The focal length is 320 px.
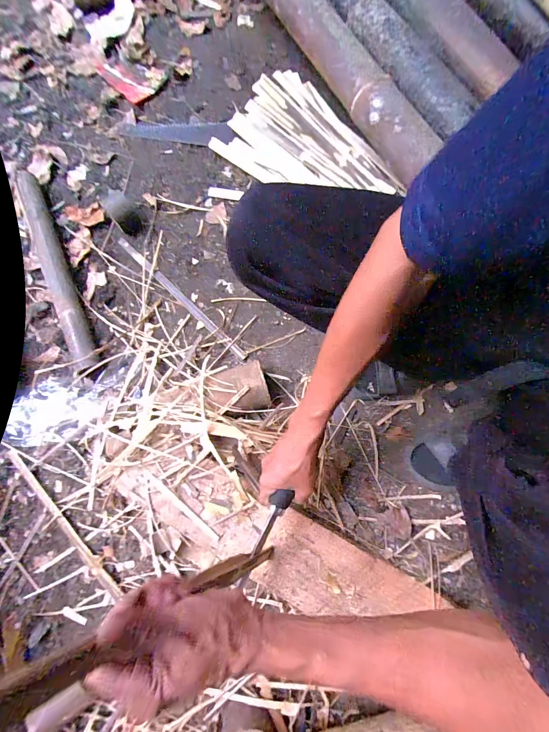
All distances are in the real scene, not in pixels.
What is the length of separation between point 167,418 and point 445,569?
1.673 feet

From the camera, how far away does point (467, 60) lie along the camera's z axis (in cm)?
60.2

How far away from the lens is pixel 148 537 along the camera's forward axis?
1.733ft

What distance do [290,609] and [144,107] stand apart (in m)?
1.115

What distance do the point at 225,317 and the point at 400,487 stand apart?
45.4 centimetres

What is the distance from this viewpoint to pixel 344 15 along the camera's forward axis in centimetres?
68.6

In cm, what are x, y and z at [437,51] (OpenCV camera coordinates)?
(31.0, -59.3, 61.5)

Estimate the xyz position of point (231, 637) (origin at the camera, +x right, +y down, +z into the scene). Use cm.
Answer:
(-3.0, 19.3, 22.1)

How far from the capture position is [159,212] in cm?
72.7

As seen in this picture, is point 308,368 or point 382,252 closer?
point 382,252

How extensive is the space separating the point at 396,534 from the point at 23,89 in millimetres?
1326

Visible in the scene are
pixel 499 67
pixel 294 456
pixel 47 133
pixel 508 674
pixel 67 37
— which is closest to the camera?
pixel 508 674

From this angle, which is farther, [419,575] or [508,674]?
[419,575]

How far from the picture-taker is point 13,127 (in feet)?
2.618

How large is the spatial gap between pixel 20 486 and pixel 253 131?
2.817ft

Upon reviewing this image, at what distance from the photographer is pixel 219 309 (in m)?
0.649

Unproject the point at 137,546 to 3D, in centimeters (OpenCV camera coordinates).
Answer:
(-23.3, 31.2, 54.1)

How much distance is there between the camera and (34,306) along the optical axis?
0.666 m

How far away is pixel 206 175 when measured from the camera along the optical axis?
2.442 feet

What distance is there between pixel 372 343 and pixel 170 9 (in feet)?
3.957

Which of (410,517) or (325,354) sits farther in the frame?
(410,517)

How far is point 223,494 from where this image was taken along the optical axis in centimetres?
50.4

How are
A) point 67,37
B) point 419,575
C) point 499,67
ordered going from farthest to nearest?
point 67,37
point 499,67
point 419,575
